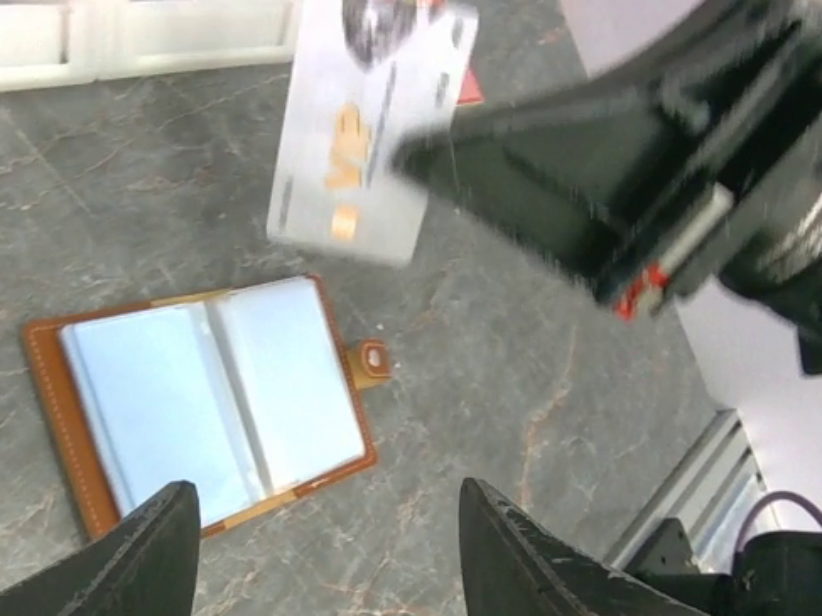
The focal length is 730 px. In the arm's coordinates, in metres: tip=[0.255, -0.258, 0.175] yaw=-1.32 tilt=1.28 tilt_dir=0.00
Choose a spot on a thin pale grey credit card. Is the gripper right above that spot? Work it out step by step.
Thin pale grey credit card: at (382, 49)
Where the gripper would land: (54, 563)
Error right in the picture ≈ 0.033 m
Error up in the picture ≈ 0.145 m
Picture right, in the arm's axes = (cos(yaw), sin(yaw)) = (cos(-1.32), sin(-1.32)) = (0.248, -0.969)
Picture up, in the arm's axes = (-sin(yaw), cos(yaw)) = (0.969, 0.248)
Move = error right * picture right + error up * picture up = 0.033 * (0.248, -0.969) + 0.145 * (0.969, 0.248) = (0.149, 0.004) m
Target = tip + move = (0.255, -0.258) + (0.149, 0.004) = (0.404, -0.254) m
Length of the move = sqrt(0.149^2 + 0.004^2) = 0.149 m
Lined up (within 0.02 m)? 0.149 >= 0.02, so no
